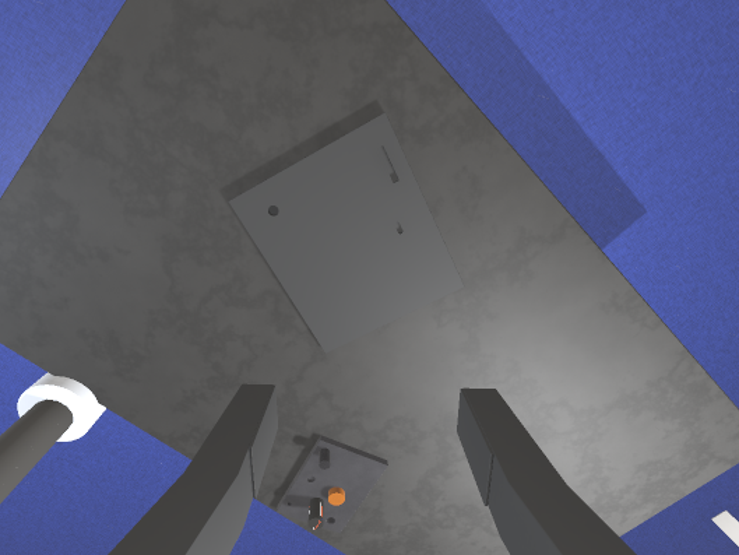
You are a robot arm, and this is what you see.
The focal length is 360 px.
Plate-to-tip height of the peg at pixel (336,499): 1 centimetre
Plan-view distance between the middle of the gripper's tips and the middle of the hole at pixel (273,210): 7 centimetres
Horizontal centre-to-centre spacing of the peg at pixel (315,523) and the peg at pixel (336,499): 3 centimetres
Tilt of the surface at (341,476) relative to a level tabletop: 0°
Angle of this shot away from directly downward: 22°
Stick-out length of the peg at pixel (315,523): 3 centimetres
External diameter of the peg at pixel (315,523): 2 centimetres
